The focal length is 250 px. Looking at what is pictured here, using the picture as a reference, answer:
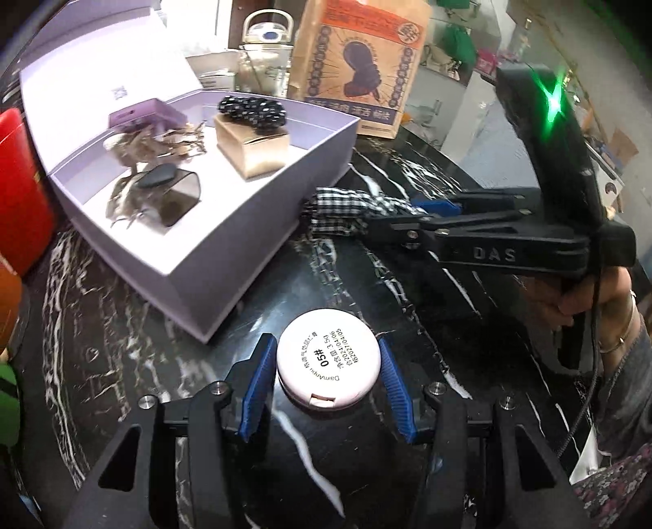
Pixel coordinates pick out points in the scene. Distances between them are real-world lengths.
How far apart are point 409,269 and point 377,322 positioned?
0.177 ft

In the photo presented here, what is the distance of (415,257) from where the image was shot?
18.6cm

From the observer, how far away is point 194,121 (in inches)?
10.05

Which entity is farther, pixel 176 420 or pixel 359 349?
pixel 359 349

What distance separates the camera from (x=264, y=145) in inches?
7.33

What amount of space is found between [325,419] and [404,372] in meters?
0.050

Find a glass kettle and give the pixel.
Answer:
[265,53]

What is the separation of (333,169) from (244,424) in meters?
0.196

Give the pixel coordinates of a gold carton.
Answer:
[253, 143]

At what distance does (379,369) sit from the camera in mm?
109

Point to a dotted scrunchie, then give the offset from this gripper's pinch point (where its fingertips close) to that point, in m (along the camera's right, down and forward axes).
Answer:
(253, 108), offset (-0.064, -0.185, 0.052)

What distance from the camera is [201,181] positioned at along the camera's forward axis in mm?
197

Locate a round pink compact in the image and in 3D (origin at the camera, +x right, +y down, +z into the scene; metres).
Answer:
(328,362), at (0.002, 0.037, 0.101)

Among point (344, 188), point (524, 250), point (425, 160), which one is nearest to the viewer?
point (524, 250)

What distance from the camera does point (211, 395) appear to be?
0.236 feet

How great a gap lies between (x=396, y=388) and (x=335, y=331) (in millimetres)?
38

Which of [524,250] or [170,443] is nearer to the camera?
[170,443]

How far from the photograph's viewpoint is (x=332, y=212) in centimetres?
17.1

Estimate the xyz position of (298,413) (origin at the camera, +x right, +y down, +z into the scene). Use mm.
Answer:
(-13, 68, 110)

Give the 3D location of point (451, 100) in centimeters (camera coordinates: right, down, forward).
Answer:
(105.8, -146.9, 151.6)

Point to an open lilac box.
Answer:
(261, 228)

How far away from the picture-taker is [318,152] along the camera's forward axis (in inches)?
6.10
